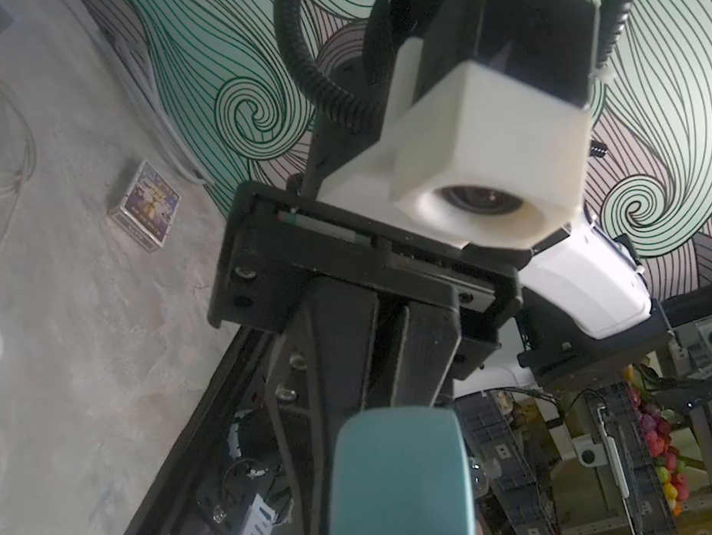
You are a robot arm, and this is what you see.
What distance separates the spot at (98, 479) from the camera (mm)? 442 millimeters.
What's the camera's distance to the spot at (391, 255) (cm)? 16.4 centimeters.
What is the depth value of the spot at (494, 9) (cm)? 9.5 centimeters.
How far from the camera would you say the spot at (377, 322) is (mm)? 165 millimeters.
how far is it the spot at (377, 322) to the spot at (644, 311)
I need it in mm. 305 millimeters.
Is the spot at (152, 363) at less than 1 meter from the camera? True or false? True.
